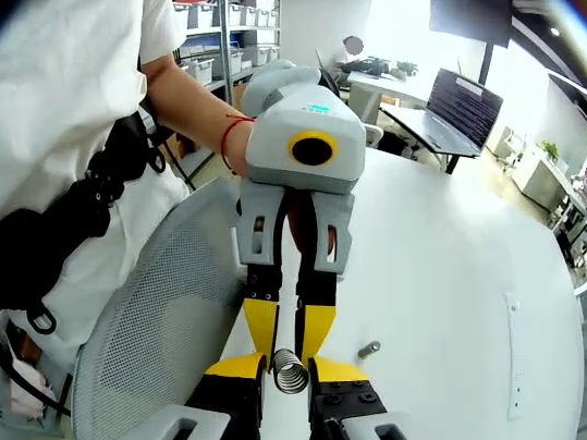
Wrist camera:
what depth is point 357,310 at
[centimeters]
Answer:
34.0 centimeters
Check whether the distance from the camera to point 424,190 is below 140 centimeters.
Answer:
yes
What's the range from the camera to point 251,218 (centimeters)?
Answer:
15.3 centimeters
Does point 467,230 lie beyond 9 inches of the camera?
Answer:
yes
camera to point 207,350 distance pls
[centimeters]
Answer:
30.0 centimeters
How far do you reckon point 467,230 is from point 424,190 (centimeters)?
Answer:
16.8 centimeters
